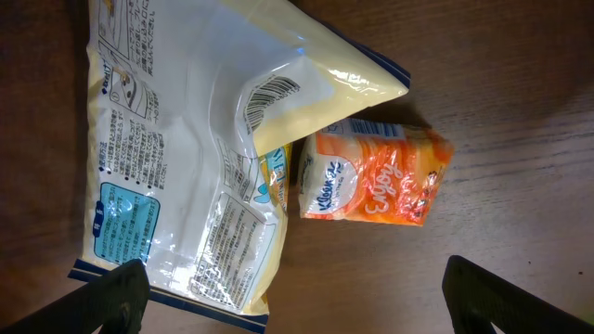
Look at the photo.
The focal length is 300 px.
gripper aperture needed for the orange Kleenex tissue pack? roughly 75 mm
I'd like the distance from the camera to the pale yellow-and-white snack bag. roughly 154 mm
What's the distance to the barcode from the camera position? roughly 110 mm
